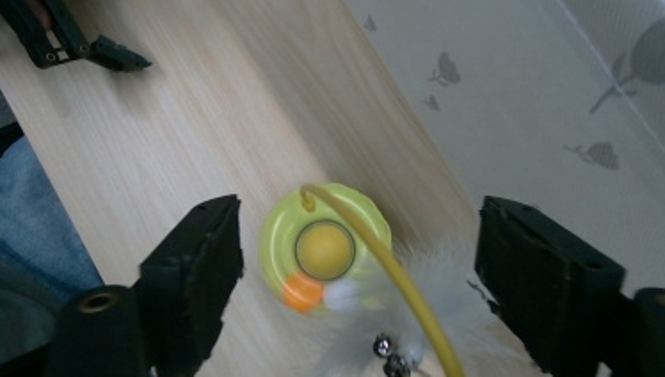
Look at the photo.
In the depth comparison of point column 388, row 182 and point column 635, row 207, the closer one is point column 635, row 207.
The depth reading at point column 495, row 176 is 23.2 cm.
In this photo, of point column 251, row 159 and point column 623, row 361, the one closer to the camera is point column 623, row 361.
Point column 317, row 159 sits 30.1 cm from the camera.
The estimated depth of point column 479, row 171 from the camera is 24.9 cm.
